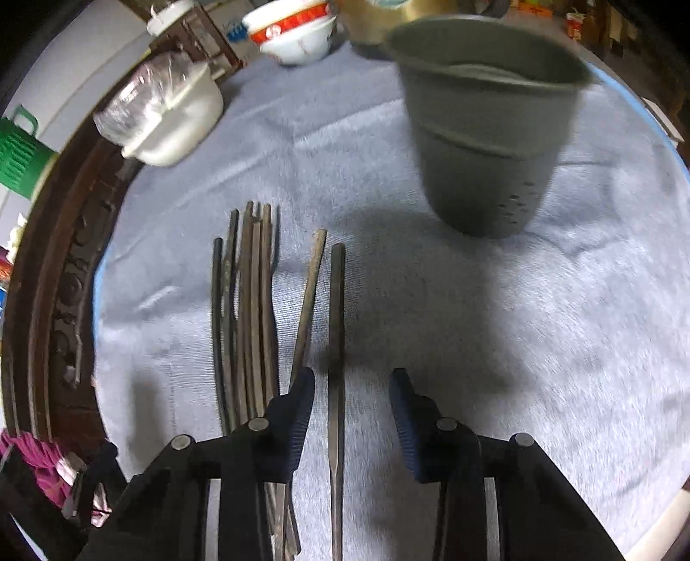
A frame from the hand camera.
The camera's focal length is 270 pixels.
Prompt: In the actual world, point column 211, row 387 is how far from the grey perforated utensil holder at column 487, row 129, in inches? Digits only.
Response: 7.9

Prompt: Is point column 345, row 223 more remote from the camera than point column 456, row 441?
Response: yes

Prompt: How far back from the lens is point column 238, row 196, in inches? Digits only.
Response: 7.7

Prompt: How far is the grey perforated utensil holder at column 487, row 129 from me, looking through this camera, in inches? Digits only.
Response: 2.3

